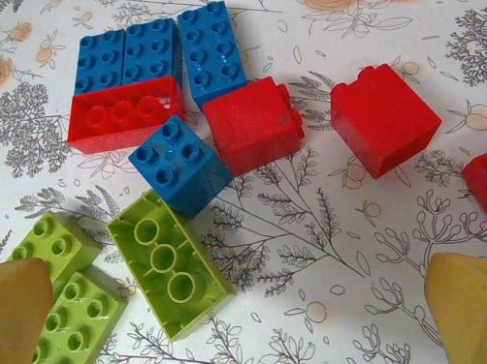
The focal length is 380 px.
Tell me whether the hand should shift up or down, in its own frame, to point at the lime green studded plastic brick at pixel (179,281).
Down.
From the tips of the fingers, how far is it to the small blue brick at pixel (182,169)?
3.4 inches.
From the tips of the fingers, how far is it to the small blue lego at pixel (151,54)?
6.6 inches.
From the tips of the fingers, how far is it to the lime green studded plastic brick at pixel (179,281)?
3.6 inches.
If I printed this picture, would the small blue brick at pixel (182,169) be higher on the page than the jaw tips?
Yes.
